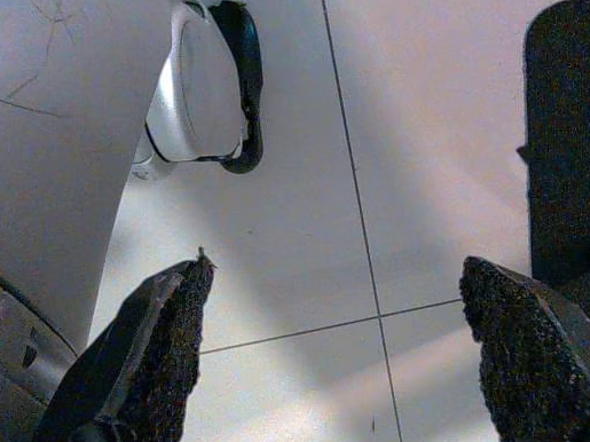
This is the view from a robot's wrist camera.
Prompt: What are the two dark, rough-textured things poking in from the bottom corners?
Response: Probably the gripper's fingers

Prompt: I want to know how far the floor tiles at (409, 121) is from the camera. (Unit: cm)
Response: 59.7 cm

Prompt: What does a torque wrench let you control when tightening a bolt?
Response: How much twisting force is applied

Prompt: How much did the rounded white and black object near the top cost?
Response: I can't tell that from a photo.

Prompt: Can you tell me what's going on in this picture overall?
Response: The camera looks down at a pale tiled floor with thin dark lines between the tiles. Two dark, rough-looking gripper fingers reach in from the lower corners, and a scuffed grey surface fills the left side. A white and black rounded object sits near the top left, and a dark shape runs down the right edge.

